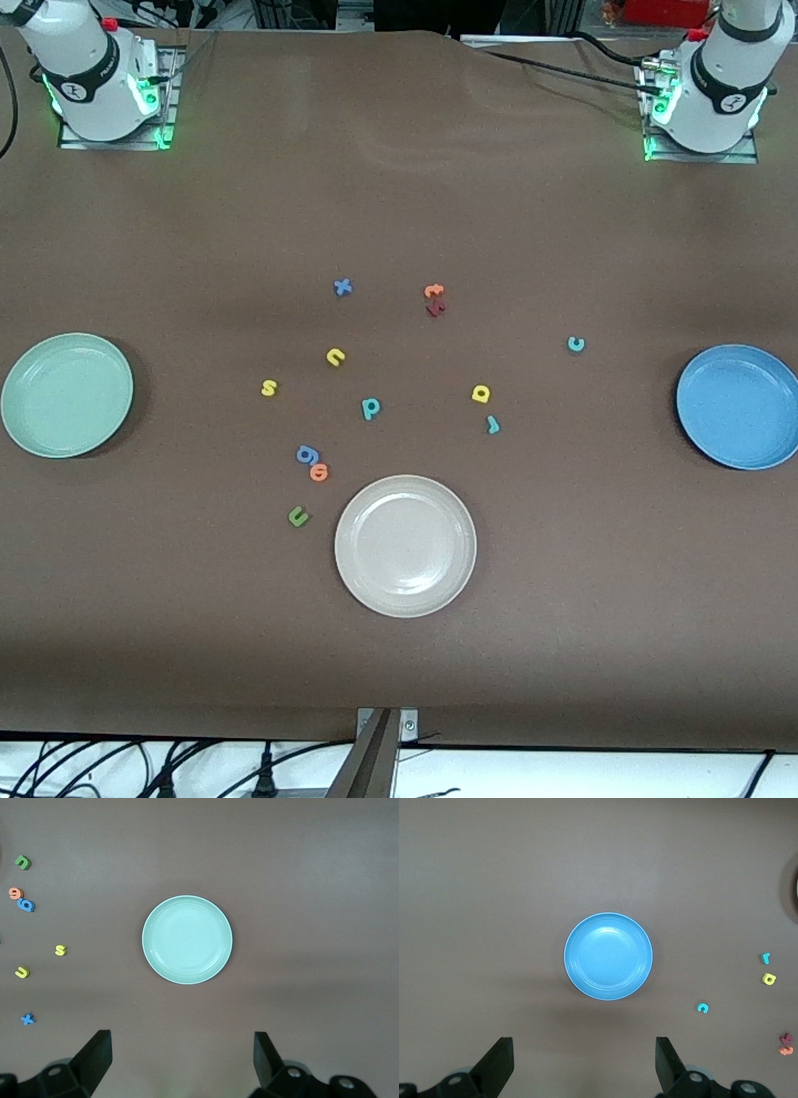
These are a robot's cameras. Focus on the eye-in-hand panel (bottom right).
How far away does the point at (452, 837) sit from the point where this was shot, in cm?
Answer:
53.4 centimetres
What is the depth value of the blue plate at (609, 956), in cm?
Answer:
56.0 centimetres
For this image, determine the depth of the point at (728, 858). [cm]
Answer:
54.4 centimetres
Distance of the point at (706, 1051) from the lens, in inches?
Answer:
23.3 inches
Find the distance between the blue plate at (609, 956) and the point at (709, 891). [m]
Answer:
0.274 metres
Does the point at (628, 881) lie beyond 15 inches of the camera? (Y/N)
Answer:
Y
